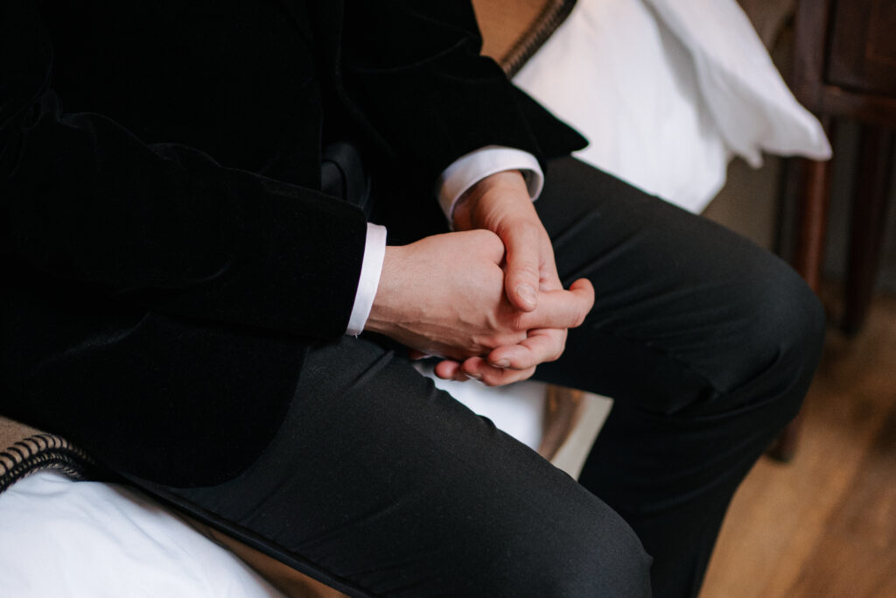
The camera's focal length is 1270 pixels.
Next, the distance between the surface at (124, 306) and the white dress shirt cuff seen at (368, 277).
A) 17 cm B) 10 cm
A

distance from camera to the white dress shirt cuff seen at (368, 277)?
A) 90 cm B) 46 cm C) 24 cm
A

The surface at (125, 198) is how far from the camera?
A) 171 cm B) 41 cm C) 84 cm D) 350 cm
C

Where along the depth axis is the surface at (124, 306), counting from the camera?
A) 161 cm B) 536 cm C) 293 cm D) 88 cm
D

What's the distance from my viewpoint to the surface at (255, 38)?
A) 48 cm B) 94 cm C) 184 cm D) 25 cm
B

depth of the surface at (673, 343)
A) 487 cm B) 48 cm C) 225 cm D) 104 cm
D

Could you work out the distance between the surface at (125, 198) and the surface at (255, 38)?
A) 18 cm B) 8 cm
A

